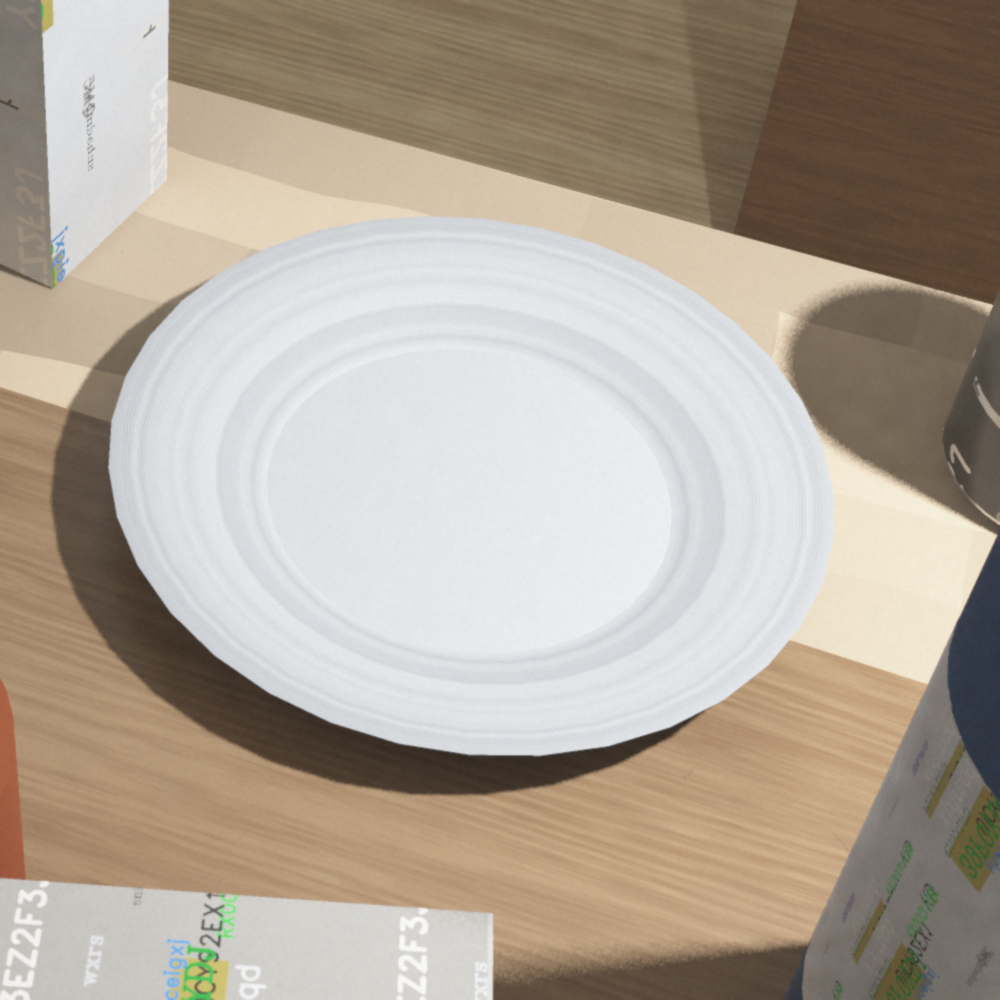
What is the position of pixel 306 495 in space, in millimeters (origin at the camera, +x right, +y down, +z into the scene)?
(-55, -1, 599)

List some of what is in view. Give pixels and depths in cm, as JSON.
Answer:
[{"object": "plate", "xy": [471, 485], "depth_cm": 61.0}]

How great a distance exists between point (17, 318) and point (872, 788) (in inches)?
11.47

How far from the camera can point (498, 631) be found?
57.5cm

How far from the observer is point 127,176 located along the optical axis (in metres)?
0.663

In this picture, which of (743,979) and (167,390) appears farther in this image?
(167,390)

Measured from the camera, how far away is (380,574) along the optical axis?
0.583 m

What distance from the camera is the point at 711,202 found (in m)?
1.979

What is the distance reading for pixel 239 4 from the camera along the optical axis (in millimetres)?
2093

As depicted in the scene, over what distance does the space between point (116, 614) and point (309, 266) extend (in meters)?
0.137

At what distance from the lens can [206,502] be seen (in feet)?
1.912

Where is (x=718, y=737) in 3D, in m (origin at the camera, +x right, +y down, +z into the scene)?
(0.059, 0.064, 0.565)

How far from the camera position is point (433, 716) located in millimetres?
538

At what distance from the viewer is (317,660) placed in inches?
21.59

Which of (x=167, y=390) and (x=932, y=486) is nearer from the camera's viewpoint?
(x=167, y=390)

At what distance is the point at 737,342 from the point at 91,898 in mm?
385

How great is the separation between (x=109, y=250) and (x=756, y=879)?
28.9 centimetres

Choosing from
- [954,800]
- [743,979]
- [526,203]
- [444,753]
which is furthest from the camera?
[526,203]
